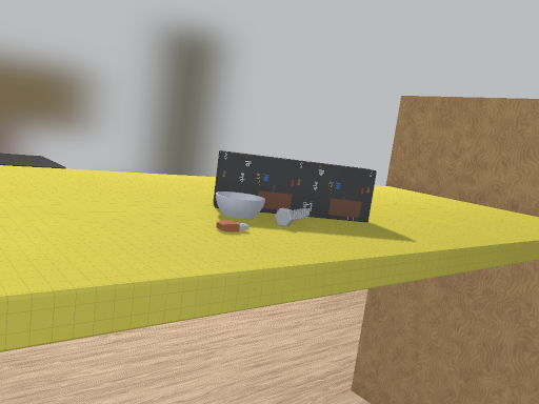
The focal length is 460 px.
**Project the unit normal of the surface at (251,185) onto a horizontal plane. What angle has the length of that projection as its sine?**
Approx. 90 deg

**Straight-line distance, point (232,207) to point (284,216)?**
Approx. 6 centimetres

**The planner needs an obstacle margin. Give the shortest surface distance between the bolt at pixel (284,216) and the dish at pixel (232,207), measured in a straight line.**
Approx. 2 centimetres

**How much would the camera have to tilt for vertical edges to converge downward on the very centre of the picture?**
Approx. 82 deg

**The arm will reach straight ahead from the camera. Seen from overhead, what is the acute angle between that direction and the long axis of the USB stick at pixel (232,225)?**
Approx. 57 deg

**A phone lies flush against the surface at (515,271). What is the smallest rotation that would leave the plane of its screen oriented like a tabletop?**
Approx. 90 deg

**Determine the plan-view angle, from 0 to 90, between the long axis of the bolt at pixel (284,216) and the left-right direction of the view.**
Approx. 62 deg

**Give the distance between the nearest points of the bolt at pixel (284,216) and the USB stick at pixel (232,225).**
Approx. 6 centimetres

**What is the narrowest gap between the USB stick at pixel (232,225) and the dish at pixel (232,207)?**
Approx. 5 centimetres

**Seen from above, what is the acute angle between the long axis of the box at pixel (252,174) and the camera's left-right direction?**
Approx. 12 deg

